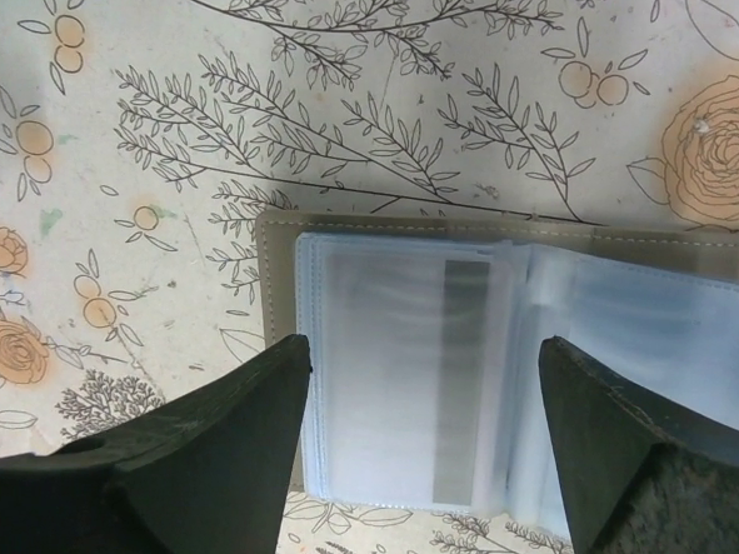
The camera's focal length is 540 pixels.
Along the viewing direction, how far away is the table @ <454, 101>?

15.2cm.

What's the camera's distance to the card holder @ <642, 339>?

14.6cm.

I'd like the distance from the camera to point <353, 342>.

16.8cm.

What's the distance from my viewpoint to point <425, 146>?

15.8cm.

